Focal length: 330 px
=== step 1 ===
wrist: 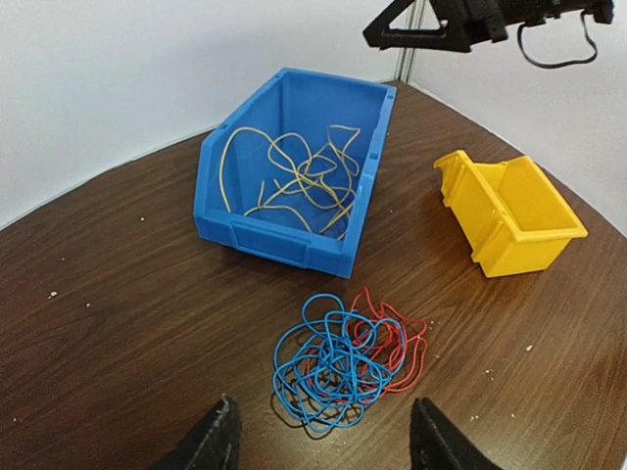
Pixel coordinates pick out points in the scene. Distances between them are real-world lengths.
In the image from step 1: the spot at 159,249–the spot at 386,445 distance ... 29.1 cm.
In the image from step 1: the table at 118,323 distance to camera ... 26.6 cm.
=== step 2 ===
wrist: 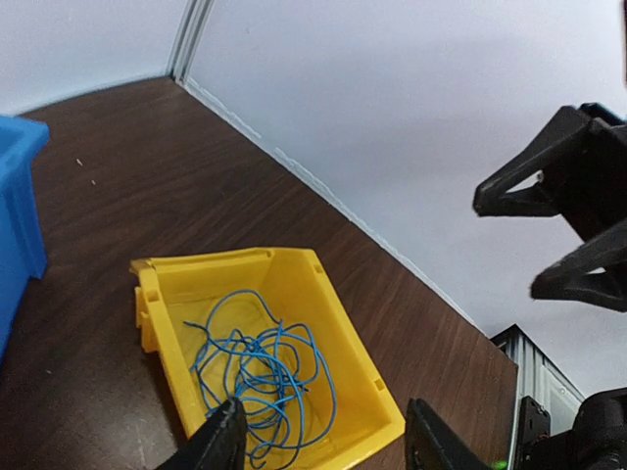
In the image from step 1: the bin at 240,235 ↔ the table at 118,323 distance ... 14.8 cm.
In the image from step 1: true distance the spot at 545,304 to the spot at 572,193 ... 29.6 cm.
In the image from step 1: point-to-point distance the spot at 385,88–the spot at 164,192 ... 30.6 cm.
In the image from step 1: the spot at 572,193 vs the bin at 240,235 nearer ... The bin at 240,235.
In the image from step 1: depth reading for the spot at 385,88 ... 36.9 cm.
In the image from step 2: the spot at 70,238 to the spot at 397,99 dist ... 38.7 cm.
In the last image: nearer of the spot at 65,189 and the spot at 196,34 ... The spot at 65,189.
